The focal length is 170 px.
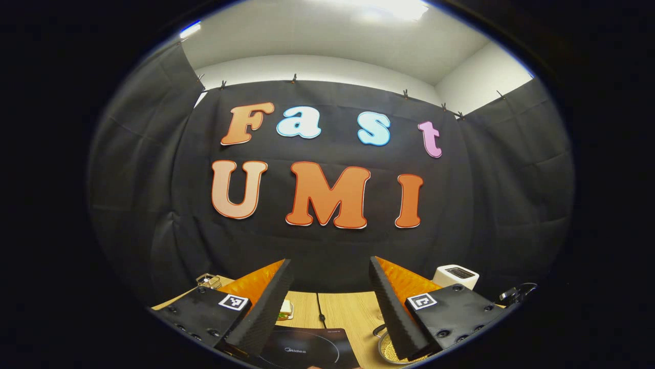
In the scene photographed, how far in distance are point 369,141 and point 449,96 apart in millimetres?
2239

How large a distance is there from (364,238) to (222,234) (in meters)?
0.63

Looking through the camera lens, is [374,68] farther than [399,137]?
Yes

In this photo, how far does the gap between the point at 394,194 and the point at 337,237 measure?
12.55 inches

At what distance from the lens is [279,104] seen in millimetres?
768

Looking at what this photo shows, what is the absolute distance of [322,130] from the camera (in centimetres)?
72.4

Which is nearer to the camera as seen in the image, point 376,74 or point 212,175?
point 212,175

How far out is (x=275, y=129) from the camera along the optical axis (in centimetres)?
70.7

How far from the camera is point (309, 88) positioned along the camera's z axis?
0.81 m

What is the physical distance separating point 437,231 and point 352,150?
61.7cm

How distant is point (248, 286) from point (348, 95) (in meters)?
1.02

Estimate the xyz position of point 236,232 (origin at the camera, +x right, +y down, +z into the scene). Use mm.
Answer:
(-397, 233, 595)

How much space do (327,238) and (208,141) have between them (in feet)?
2.66

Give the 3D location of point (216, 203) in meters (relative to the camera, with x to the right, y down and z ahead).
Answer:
(-0.494, 0.089, 0.596)

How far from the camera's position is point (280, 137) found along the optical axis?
693mm

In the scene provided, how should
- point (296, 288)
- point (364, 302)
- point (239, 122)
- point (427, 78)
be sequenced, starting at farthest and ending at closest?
point (427, 78), point (239, 122), point (296, 288), point (364, 302)

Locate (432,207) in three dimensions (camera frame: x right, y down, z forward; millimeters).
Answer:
(511, 123, 662)

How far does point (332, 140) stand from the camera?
712 mm

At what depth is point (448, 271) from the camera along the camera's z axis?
16.03 inches

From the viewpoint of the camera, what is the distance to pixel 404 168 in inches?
27.35

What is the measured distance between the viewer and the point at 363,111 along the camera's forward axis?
0.77 metres

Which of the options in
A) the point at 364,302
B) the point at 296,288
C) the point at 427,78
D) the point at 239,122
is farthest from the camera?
the point at 427,78

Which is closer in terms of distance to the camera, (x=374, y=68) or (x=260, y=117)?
(x=260, y=117)
